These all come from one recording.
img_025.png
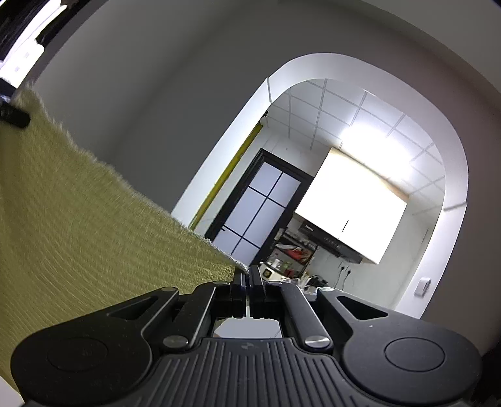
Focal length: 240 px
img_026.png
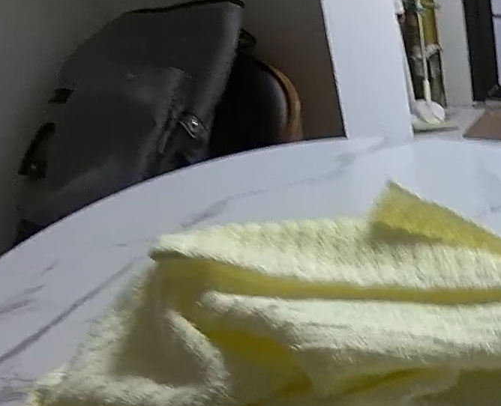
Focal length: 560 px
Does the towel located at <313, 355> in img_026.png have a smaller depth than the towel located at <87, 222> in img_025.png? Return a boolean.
false
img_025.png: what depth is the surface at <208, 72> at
109.7 centimeters
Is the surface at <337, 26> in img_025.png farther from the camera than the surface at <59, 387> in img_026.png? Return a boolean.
true
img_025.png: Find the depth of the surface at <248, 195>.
281.1 centimeters
